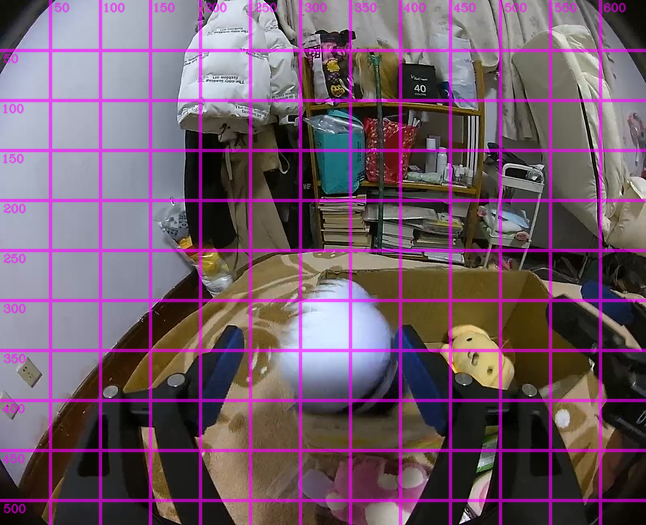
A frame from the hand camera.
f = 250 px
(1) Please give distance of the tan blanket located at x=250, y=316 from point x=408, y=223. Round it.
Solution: roughly 84 cm
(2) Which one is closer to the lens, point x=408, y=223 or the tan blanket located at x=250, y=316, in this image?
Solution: Looks like the tan blanket located at x=250, y=316.
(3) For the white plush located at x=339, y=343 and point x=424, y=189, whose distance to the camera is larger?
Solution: My answer is point x=424, y=189.
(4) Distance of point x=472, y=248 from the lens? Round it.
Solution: Around 99 cm.
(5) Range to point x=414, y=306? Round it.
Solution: I'd say 25 cm.
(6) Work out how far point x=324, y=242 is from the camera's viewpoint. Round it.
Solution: The depth is 111 cm.
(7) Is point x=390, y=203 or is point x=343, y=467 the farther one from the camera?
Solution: Point x=390, y=203 is the more distant one.
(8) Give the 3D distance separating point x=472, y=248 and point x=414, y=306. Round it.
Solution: About 96 cm apart.
